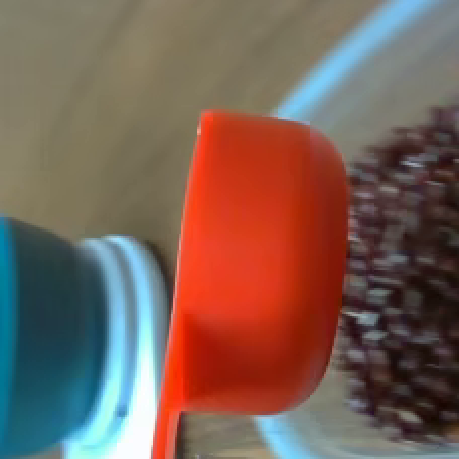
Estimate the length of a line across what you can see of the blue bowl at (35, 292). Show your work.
Real size: about 13.7 cm
Opposite edges: (29, 453), (37, 228)
Apparent size = sqrt((37 - 29)^2 + (453 - 228)^2) = 225 px
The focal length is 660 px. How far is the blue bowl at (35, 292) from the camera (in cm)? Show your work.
Depth = focal length * real size / apparent size = 660 * 13.7 / 225 = 40.2 cm
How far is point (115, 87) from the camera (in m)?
0.556
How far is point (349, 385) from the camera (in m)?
0.195
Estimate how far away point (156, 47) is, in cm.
48.7
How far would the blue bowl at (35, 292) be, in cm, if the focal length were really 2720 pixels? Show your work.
Depth = focal length * real size / apparent size = 2720 * 13.7 / 225 = 165.6 cm
